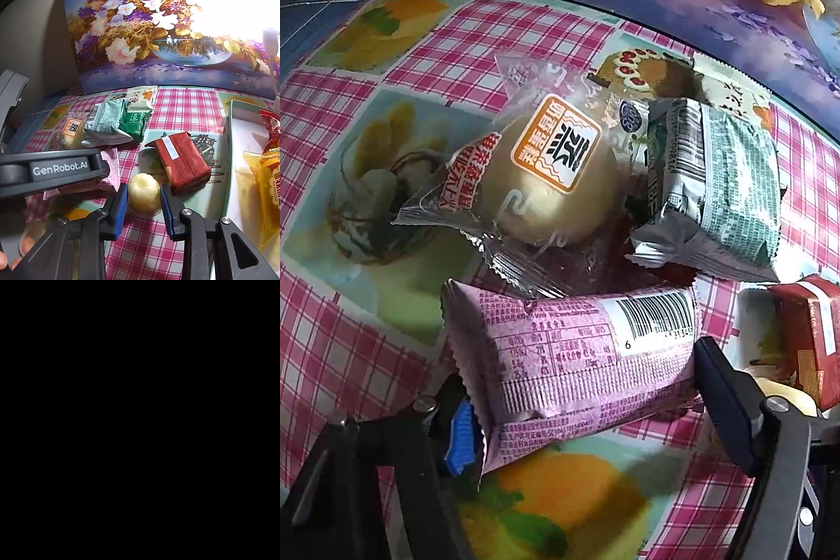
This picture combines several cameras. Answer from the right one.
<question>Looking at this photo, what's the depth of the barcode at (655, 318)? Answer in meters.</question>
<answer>I'd estimate 0.106 m.</answer>
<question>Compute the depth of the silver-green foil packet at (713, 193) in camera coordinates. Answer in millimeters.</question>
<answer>105 mm, roughly.</answer>
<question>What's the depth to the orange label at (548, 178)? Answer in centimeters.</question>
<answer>The camera is 10.9 cm from the orange label at (548, 178).</answer>
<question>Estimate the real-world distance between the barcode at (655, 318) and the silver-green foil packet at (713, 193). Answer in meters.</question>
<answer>It's about 0.048 m.</answer>
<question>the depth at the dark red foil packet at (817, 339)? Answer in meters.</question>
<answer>Maybe 0.129 m.</answer>
